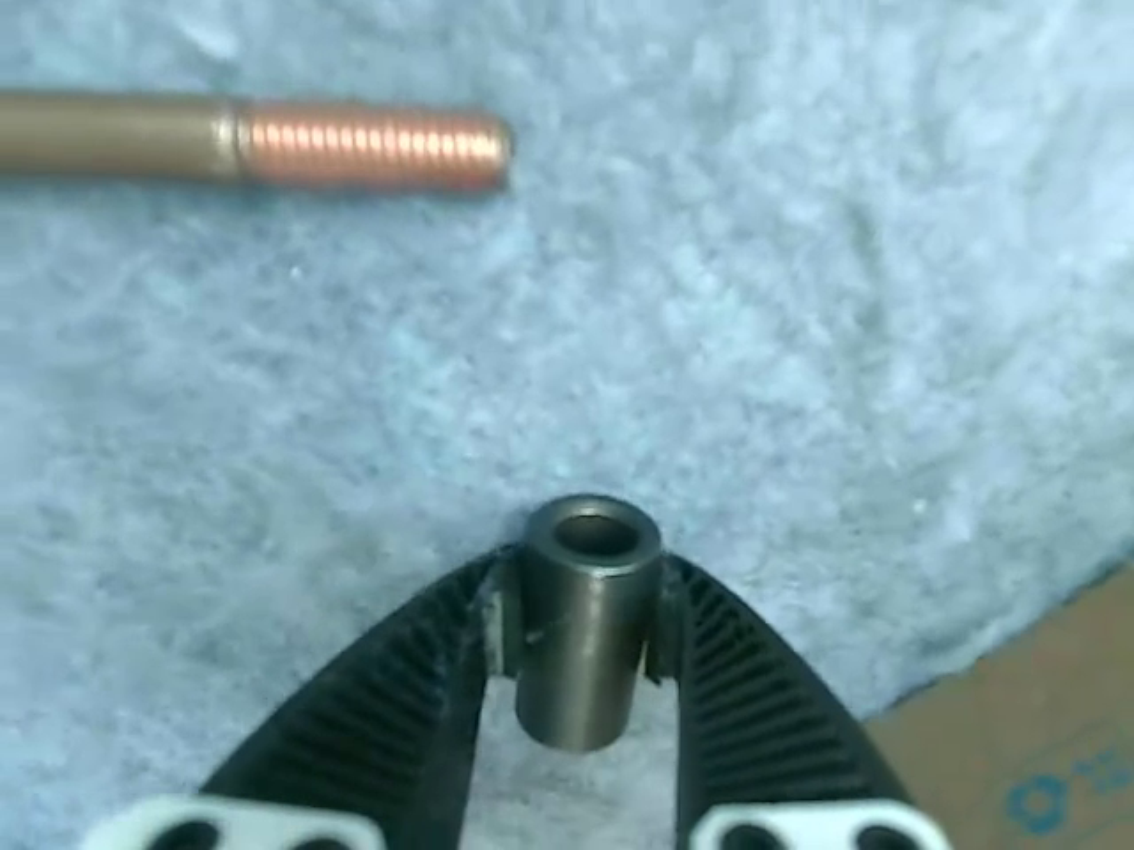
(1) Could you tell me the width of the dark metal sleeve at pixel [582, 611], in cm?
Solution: 1.7 centimeters
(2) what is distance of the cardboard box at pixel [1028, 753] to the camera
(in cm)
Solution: 10.6 centimeters
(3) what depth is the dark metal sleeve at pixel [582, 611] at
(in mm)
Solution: 103 millimeters
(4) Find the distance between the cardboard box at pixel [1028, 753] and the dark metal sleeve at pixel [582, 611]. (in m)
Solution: 0.062 meters
